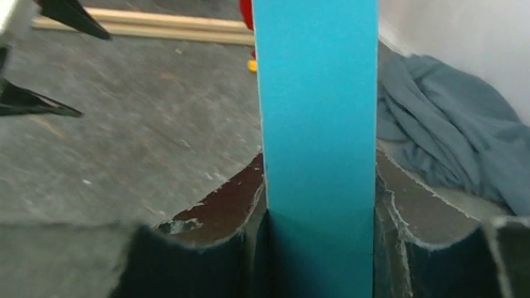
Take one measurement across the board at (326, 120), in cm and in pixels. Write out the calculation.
Physical span ~ 1.8 cm
Endpoints: (262, 120), (374, 120)
Span in the image = 374 - 262 = 112 px
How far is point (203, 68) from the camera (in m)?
0.744
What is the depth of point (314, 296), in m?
0.093
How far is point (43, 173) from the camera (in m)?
0.577
